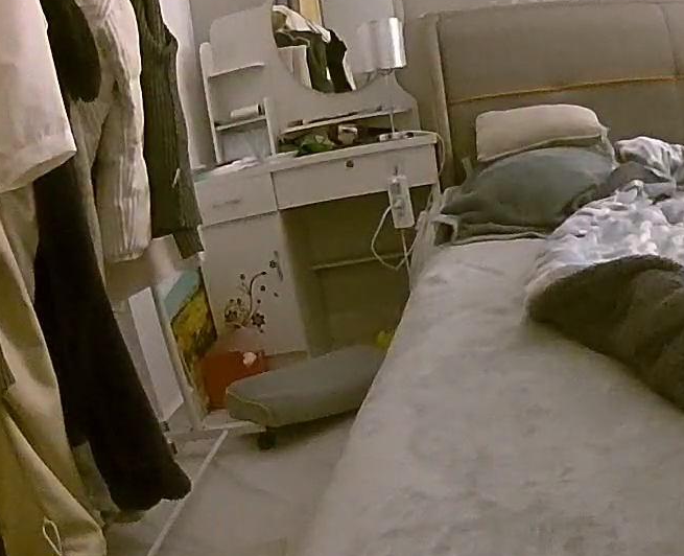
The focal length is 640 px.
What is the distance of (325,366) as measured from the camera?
1.780m

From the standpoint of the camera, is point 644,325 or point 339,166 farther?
point 339,166

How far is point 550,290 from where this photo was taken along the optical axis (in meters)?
0.718

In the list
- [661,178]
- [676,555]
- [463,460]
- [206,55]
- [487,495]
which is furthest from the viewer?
[206,55]

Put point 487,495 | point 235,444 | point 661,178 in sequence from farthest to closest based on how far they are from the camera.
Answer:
1. point 235,444
2. point 661,178
3. point 487,495

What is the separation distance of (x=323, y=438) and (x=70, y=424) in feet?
2.720

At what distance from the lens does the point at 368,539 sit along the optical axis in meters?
0.422

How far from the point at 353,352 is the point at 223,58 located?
1.106 m

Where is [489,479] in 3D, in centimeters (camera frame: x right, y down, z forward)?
(11.0, 15.1, 45.7)

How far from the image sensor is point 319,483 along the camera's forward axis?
1354 mm

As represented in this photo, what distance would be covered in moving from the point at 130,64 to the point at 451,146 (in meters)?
1.031

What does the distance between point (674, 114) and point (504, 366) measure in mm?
1450

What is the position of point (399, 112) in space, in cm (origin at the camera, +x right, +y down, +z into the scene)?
(16.3, -52.5, 197.9)

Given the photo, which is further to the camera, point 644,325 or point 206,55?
point 206,55

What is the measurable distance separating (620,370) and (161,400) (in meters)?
1.353

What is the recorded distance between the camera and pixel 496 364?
0.677 metres

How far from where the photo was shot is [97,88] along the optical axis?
2.898ft

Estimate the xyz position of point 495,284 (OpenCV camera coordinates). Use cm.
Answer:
(24.1, 0.9, 99.4)

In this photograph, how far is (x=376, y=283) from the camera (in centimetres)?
207.0

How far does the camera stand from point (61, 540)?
74.0cm

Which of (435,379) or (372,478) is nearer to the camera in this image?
(372,478)

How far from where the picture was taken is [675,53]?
1.708 metres

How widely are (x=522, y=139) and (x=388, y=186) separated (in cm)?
41.6
